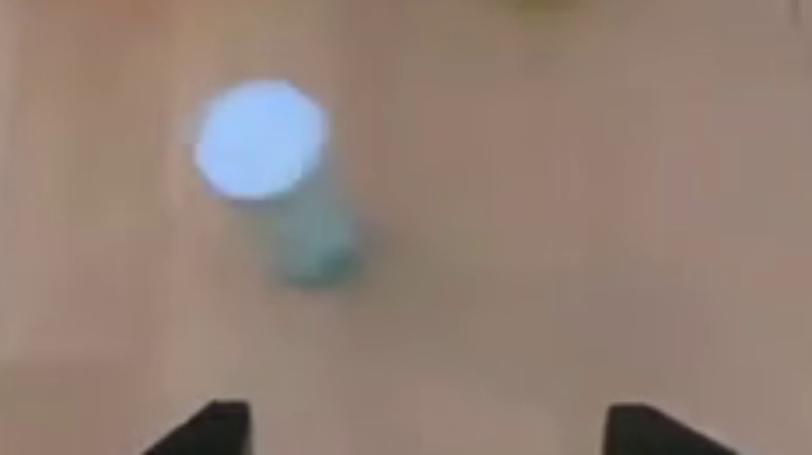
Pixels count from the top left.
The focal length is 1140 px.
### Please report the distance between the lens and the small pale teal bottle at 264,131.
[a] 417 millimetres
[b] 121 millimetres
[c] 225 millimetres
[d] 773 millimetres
c

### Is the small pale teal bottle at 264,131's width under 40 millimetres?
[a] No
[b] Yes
b

